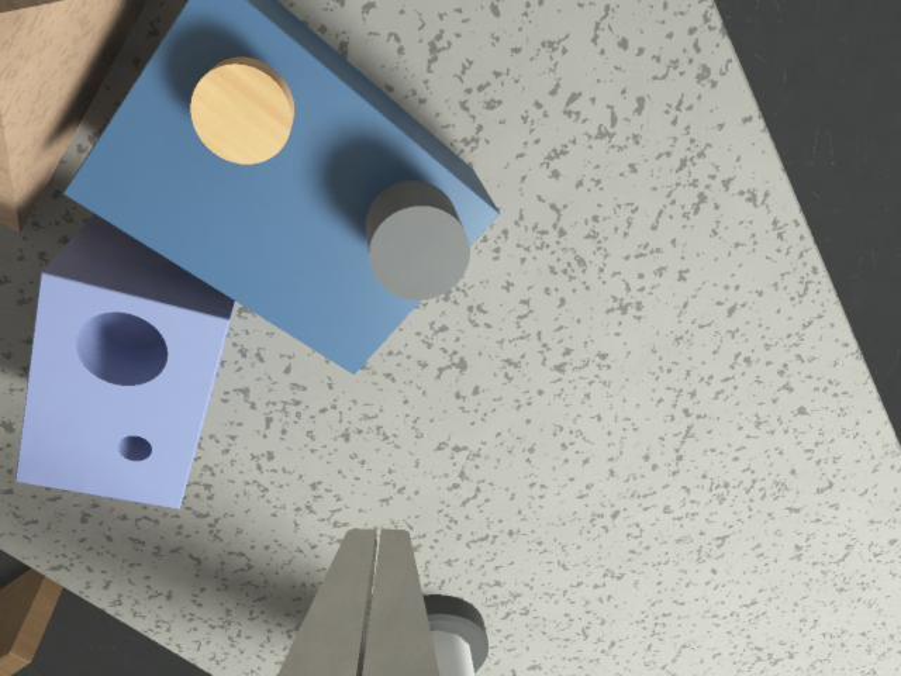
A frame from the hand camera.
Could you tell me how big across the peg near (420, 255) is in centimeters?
around 3.8cm
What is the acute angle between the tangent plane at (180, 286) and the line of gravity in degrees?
around 0 deg
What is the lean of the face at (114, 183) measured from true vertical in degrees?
around 90 deg
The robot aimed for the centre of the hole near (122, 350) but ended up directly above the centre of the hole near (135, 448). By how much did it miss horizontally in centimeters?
around 5.2cm
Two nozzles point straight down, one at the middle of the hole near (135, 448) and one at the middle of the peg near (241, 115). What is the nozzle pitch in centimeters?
around 16.5cm
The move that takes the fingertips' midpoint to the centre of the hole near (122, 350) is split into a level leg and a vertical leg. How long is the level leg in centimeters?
around 11.5cm
